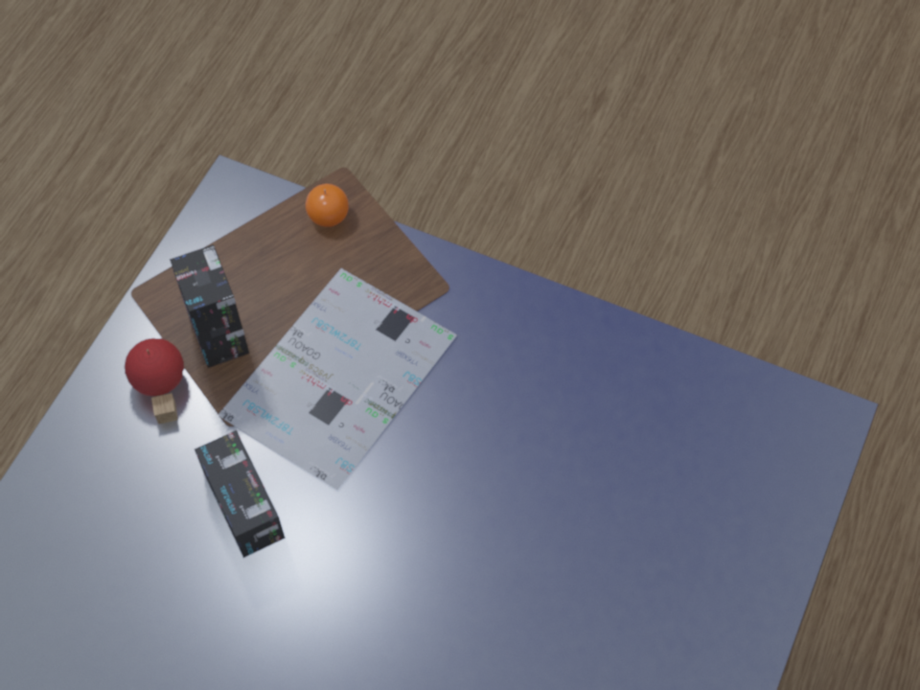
In this image, the depth of the point at (134, 385) is roughly 2.02 m.
The cube located at (165, 408) sits 2.02 m from the camera.
From where the picture was taken, the box located at (240, 494) is about 1.90 m away.
Taking depth into account, the point at (456, 179) and the box located at (240, 494) are 1.50 m apart.
The scene depth at the point at (209, 464) is 1.92 m.
Looking through the camera, the point at (584, 46) is about 3.45 m away.
The point at (423, 357) has a depth from the camera of 2.08 m.
Measured from the camera, the point at (858, 634) is 2.72 m away.
